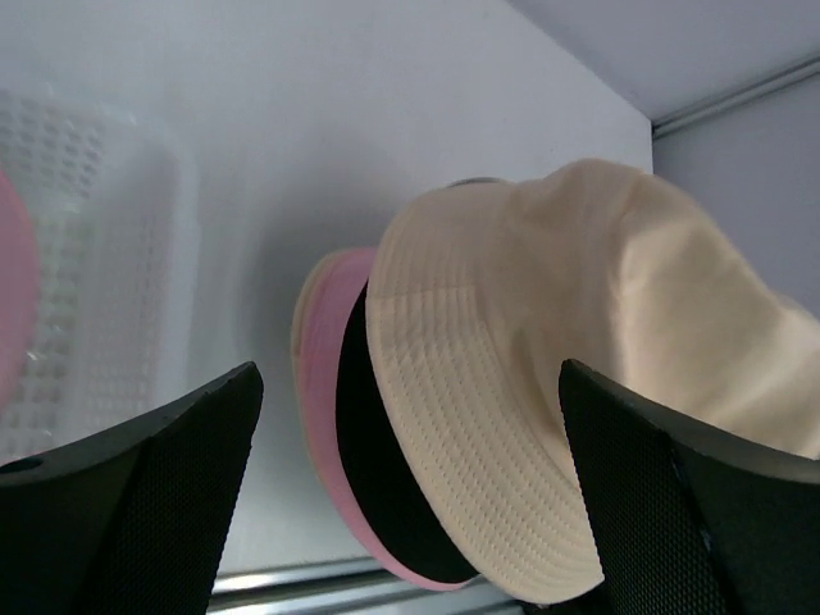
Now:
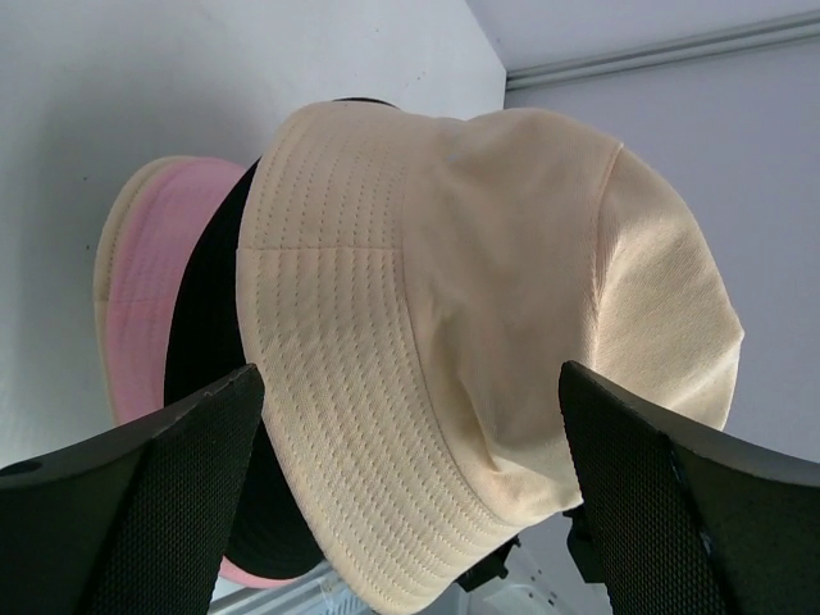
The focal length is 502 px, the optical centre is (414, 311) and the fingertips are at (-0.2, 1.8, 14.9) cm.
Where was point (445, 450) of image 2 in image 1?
[535, 443]
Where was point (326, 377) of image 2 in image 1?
[432, 384]
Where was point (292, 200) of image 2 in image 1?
[403, 260]
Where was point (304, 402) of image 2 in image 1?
[418, 404]
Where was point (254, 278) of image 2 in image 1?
[378, 318]
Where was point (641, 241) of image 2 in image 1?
[659, 246]
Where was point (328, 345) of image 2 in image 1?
[432, 360]
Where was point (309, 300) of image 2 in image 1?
[416, 329]
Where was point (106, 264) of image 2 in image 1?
[298, 329]
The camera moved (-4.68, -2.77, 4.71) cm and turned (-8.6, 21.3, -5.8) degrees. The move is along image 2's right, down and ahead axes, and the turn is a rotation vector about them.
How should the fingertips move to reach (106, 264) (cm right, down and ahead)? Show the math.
Same point in image 1: (298, 329)
Lens distortion: small
Corrected for the turn = (298, 329) rotated by (8.6, -21.3, 5.8) degrees = (72, 224)
Parallax in y = 224 - 264 = -40 px
Pixels from centre = 224 - 311 = -87 px
Depth = (focal length × move down - pixels from centre × move ahead) / parallax = (502 × (-2.77) - (-87) × 4.71) / (-40) = (-1390.54 - (-409.77)) / (-40) = -980.77 / (-40) = 24.5 cm
Right of the camera ≈ -15.2 cm
Down from the camera ≈ -2.3 cm
Offset = (right, down, depth) - fingertips = (-15.2, -2.3, 24.5) - (-0.2, 1.8, 14.9) = (-15.0, -4.1, 9.6) cm
If I closed now, would that point be between the fingertips? no
